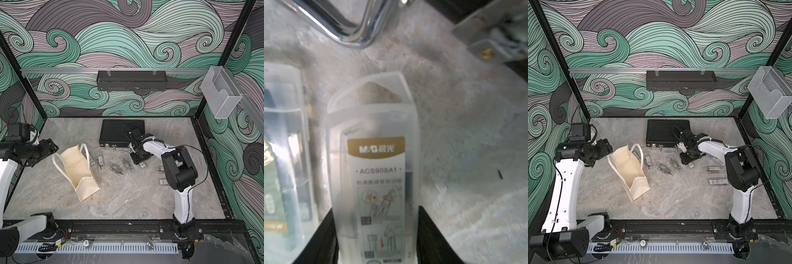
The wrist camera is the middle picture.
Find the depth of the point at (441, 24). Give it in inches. Seen from the camera, the point at (441, 24) lies at a depth of 3 inches.
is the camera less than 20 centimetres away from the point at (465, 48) Yep
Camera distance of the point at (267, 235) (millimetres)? Relative to the camera, the point at (267, 235) sits at a depth of 91 millimetres.
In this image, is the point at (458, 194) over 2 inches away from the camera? Yep
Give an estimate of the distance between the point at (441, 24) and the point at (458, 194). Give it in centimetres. Straight-line distance, the point at (441, 24) to the point at (458, 194): 11 centimetres.
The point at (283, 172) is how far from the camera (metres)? The point at (283, 172) has a depth from the camera of 0.08 metres.
